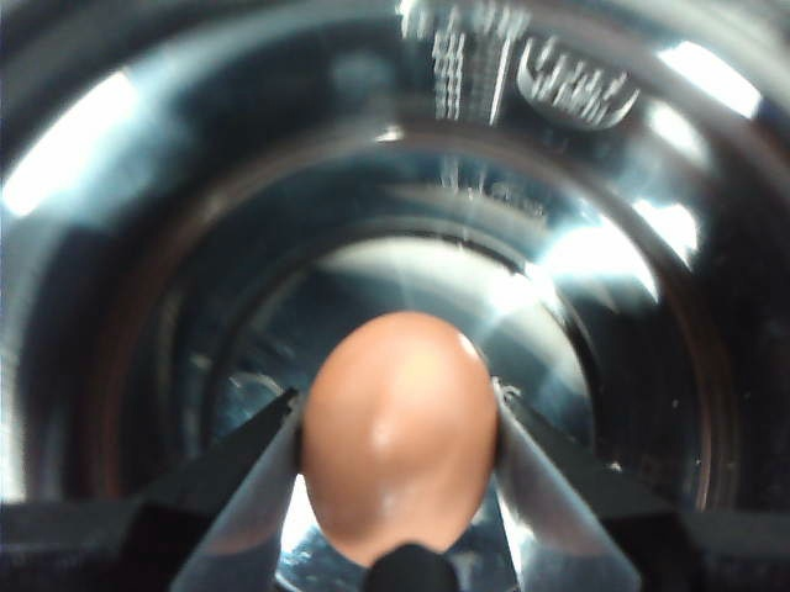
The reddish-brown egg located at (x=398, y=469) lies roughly 2cm from the fingertips.
